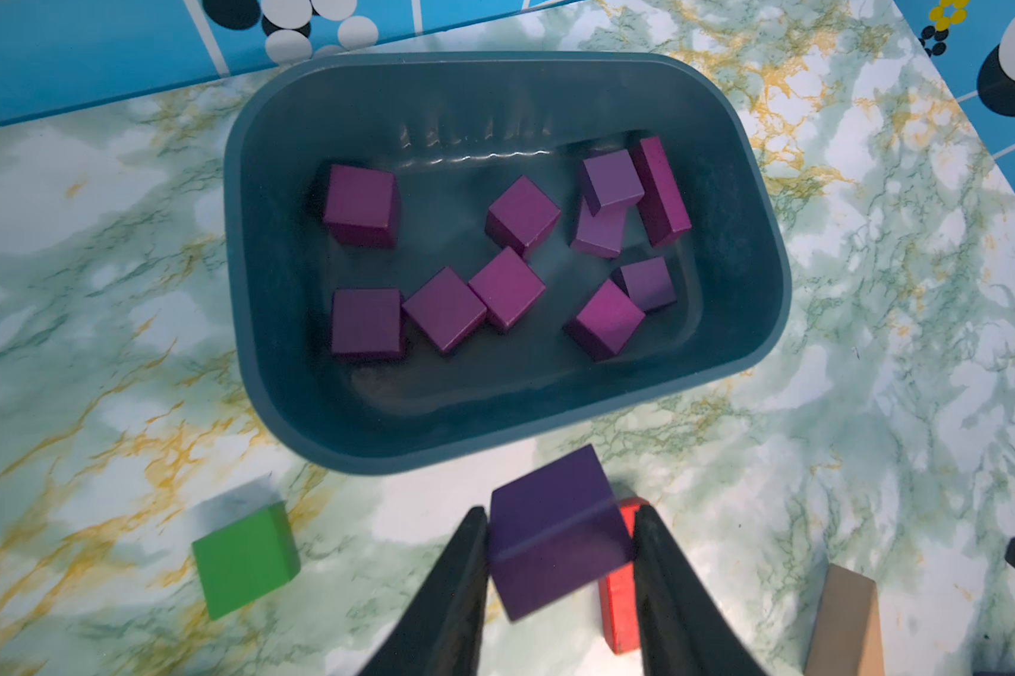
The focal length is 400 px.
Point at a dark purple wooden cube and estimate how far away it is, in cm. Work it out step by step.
Location: (560, 540)
Endpoints: (488, 563), (616, 501)
Span in the image = √((616 - 488)² + (563 - 501)²) = 142 px
Physical span ≈ 3.1 cm
Depth = focal length × physical span / span in the image = 400 × 3.1 / 142 = 8.7 cm
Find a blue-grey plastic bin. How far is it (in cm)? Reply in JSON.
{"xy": [457, 120], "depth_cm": 21.6}
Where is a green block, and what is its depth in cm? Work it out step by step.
Location: (246, 558)
Endpoints: (229, 525), (263, 595)
Span in the image = √((263 - 229)² + (595 - 525)²) = 78 px
Physical span ≈ 3.1 cm
Depth = focal length × physical span / span in the image = 400 × 3.1 / 78 = 15.9 cm
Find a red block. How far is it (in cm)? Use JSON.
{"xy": [615, 597], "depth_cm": 20.0}
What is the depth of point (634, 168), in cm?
25.9
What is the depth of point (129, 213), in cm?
19.4
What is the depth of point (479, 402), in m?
0.214
